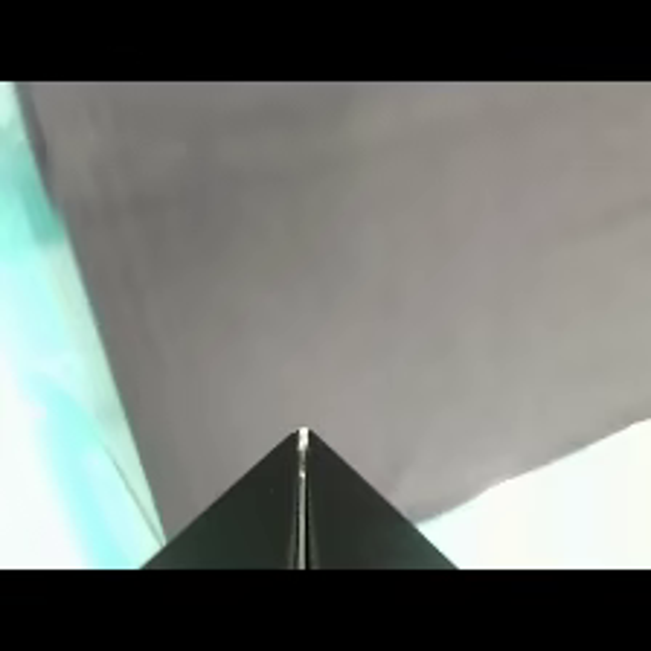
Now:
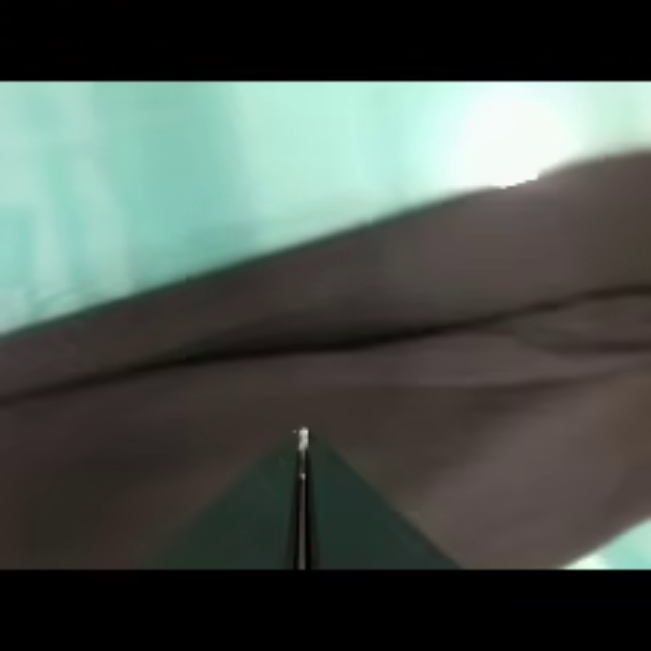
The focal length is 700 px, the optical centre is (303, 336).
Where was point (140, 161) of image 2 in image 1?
out of view
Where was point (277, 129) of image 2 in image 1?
out of view
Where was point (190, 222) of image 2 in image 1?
out of view
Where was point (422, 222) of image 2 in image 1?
out of view
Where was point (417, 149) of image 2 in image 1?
out of view
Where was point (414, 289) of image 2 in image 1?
out of view
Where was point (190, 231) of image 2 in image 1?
out of view
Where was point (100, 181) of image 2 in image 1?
out of view
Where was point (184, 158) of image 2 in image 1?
out of view
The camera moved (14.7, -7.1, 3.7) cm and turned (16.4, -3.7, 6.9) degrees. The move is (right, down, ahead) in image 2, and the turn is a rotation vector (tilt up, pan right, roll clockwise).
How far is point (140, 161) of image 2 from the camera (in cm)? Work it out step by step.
Match in image 1: out of view, so can't triangulate
Depth by eye: about 24.8 cm
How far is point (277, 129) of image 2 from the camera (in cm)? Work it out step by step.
Match in image 1: out of view, so can't triangulate
Depth by eye: about 26.6 cm
